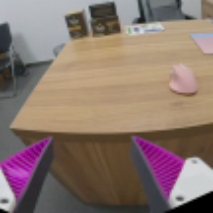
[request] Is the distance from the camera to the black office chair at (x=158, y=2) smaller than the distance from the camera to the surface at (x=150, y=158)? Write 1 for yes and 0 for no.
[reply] 0
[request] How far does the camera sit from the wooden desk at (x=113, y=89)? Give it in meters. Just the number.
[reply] 0.499
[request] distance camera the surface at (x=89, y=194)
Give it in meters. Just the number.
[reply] 0.757
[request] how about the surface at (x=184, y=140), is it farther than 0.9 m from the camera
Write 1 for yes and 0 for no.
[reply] 0
